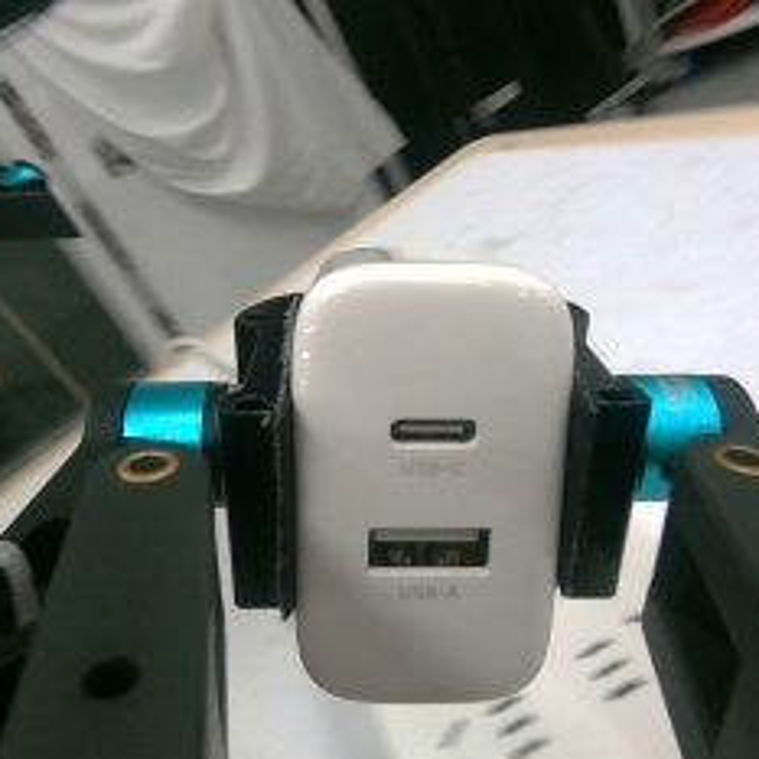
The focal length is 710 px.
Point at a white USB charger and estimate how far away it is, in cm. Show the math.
Position in the image: (431, 473)
Endpoints: (424, 703), (435, 267)
Size in the image = √((435 − 424)² + (703 − 267)²) = 436 px
Actual size ≈ 5.8 cm
Distance = focal length × actual size ÷ size in the image = 710 × 5.8 ÷ 436 = 9.4 cm
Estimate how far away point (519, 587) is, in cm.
9.3
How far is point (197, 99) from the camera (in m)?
1.99
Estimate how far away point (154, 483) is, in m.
0.08
